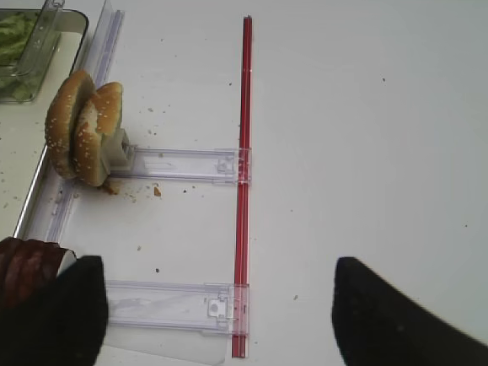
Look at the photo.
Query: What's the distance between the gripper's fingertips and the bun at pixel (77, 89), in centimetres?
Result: 25.9cm
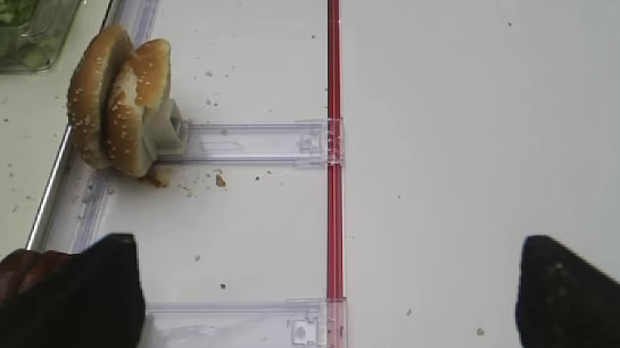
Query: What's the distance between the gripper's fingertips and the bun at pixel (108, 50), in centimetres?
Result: 26.8cm
